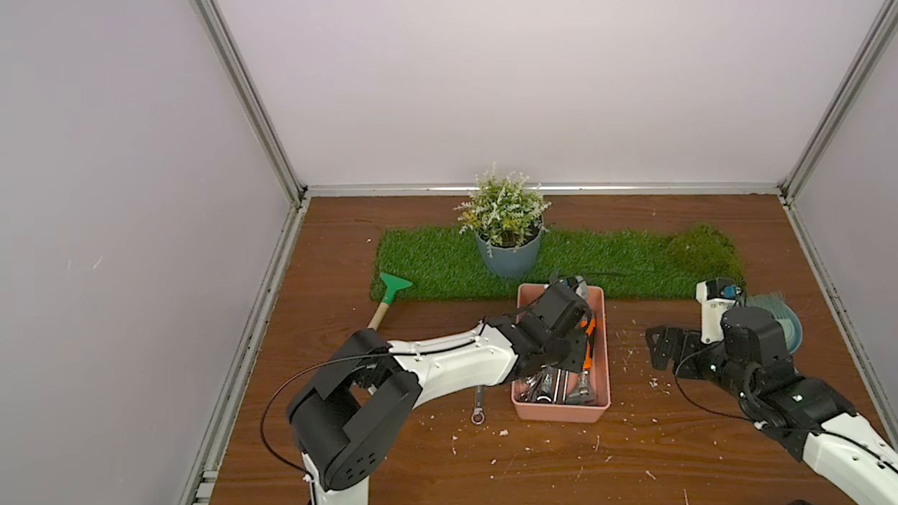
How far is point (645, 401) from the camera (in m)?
0.914
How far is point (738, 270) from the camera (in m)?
1.041
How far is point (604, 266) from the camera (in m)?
1.076
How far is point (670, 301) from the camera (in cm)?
104.0
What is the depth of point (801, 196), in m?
1.241
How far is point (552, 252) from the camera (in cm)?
109.9
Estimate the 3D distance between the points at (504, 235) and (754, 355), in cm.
50.6
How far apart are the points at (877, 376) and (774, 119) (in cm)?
54.5
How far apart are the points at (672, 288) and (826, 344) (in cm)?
29.6
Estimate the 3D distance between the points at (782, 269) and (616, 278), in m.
0.351
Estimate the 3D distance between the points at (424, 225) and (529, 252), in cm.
29.7
